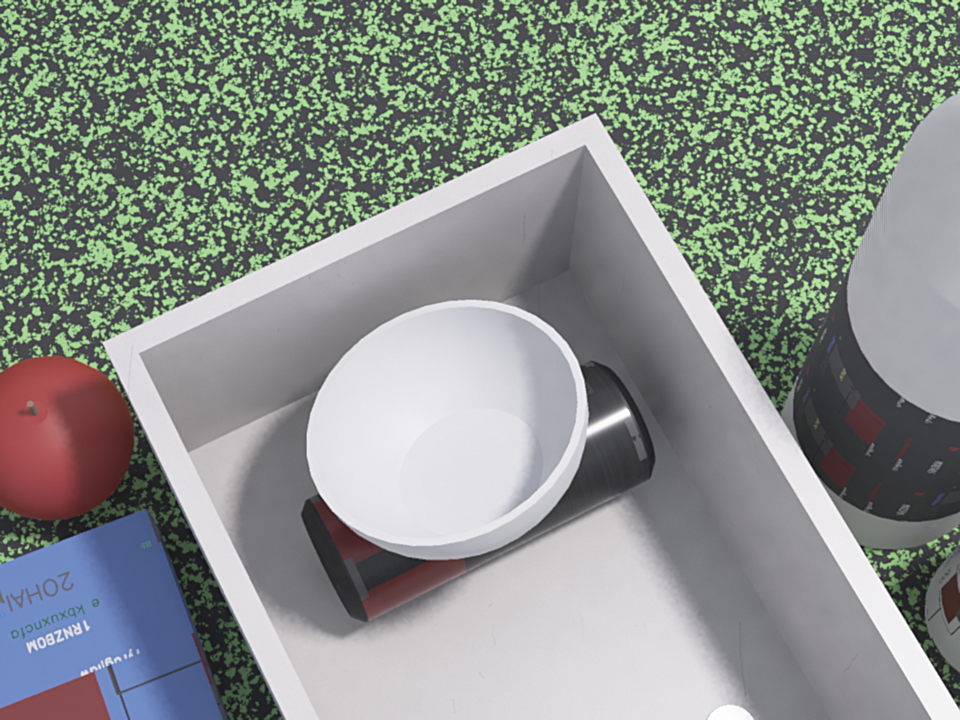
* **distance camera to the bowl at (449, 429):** 74.9 centimeters
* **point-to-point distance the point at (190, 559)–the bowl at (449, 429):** 12.5 centimeters
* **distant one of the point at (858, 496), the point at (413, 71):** the point at (413, 71)
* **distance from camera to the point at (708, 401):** 72.6 centimeters
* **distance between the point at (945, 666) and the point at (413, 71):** 34.3 centimeters
